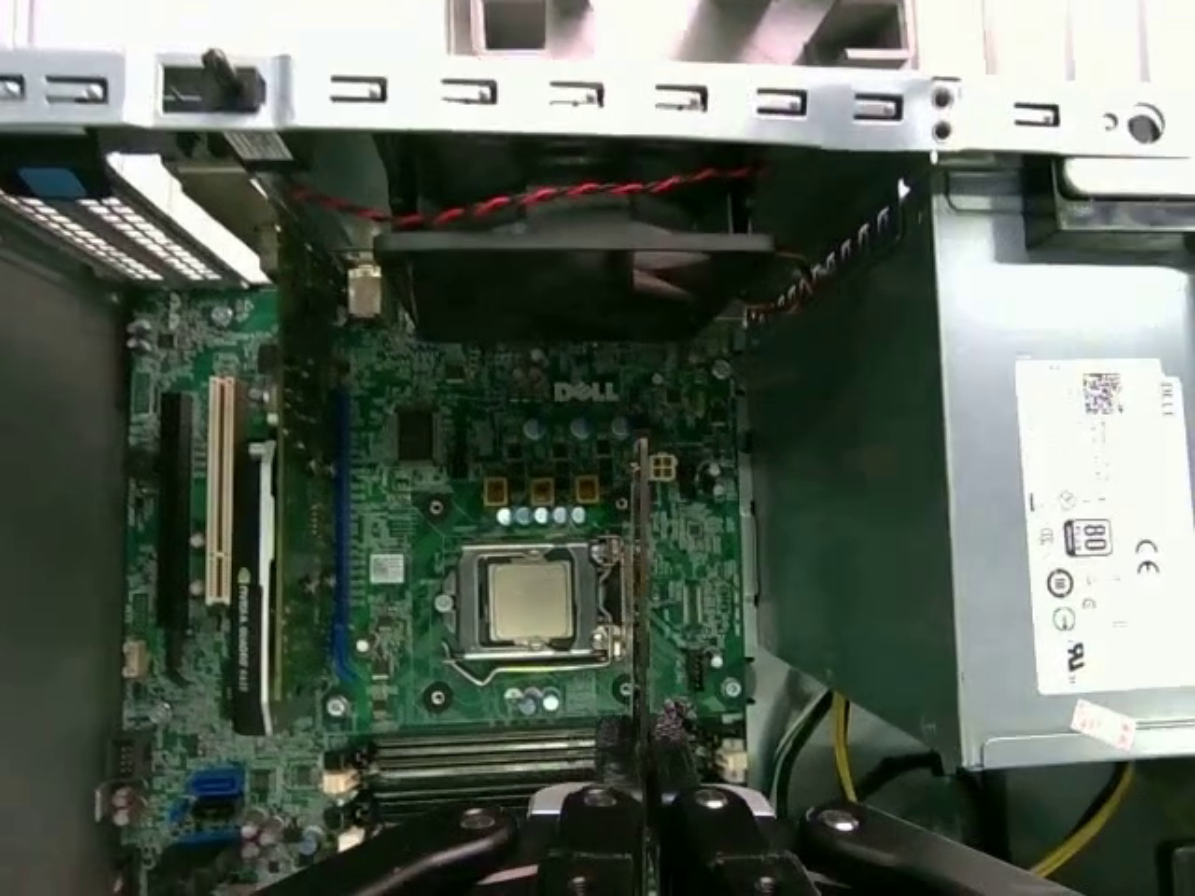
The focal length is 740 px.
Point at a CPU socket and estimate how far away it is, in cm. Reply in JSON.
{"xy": [529, 602], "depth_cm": 29.4}
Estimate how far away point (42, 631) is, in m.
0.241
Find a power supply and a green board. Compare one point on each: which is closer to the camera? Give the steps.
Power supply: at (1046, 465), depth ≈ 17.4 cm
Green board: at (404, 420), depth ≈ 29.9 cm
Depths: 17.4 < 29.9
Answer: power supply
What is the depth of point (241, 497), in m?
0.225
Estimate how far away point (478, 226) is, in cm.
16.3
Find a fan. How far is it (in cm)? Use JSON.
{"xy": [561, 262], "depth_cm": 18.1}
